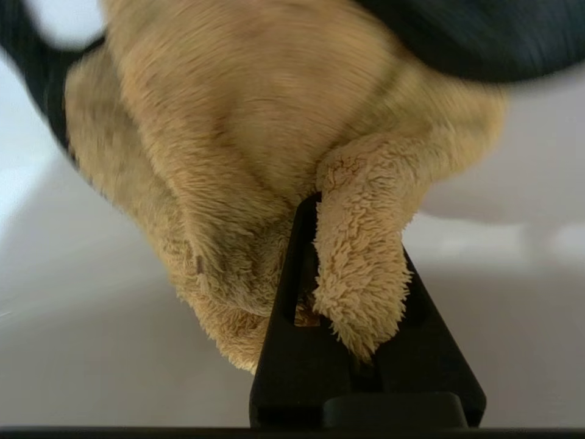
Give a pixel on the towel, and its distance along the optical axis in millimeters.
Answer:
(230, 122), 121 millimeters

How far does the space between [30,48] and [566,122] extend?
0.20 meters

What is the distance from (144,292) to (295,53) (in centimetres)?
13.0

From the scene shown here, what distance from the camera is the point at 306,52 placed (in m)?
0.12

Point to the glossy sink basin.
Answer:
[553,342]

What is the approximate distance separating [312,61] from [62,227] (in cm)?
13.3

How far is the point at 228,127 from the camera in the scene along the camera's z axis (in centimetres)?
12.1

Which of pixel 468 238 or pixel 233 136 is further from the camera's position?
pixel 468 238

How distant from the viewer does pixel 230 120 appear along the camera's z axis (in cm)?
12.1

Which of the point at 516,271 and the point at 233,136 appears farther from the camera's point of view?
the point at 516,271

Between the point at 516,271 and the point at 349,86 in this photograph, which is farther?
the point at 516,271

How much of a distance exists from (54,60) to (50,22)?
0.51 inches

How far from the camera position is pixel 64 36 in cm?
14.6

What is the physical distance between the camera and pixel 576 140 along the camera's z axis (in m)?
0.15

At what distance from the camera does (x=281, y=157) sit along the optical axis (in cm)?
12.1

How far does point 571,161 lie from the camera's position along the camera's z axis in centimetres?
15.3

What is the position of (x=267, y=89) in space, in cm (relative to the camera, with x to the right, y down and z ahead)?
(-0.7, -3.8, 11.8)

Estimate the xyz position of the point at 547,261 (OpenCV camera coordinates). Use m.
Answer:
(0.110, 0.018, 0.167)

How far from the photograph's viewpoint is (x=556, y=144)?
0.15 meters
